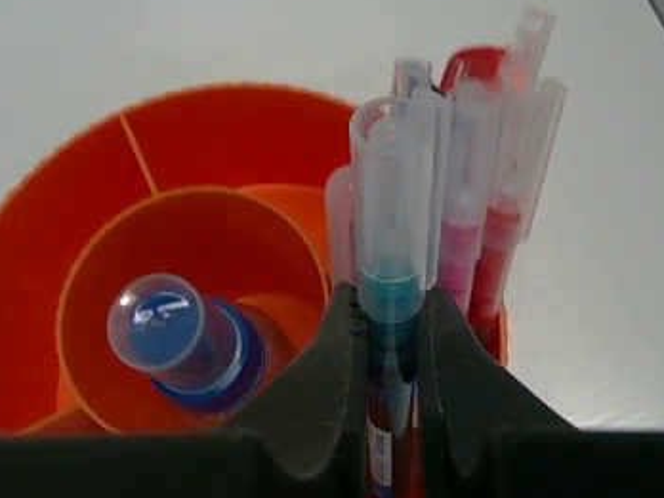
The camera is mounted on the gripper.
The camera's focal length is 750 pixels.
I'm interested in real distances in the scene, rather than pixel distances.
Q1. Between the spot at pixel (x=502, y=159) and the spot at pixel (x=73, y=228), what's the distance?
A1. About 5.6 in.

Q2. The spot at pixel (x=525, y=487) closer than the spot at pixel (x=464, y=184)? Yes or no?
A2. Yes.

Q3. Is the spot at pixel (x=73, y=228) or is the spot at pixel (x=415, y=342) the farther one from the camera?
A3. The spot at pixel (x=73, y=228) sits farther back.

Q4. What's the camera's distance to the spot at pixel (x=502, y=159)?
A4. I'd say 5.5 in.

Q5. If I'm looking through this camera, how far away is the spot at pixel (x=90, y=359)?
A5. 7.0 in or so.

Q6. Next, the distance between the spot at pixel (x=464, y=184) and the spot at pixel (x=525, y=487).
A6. Straight line: 4.3 in.

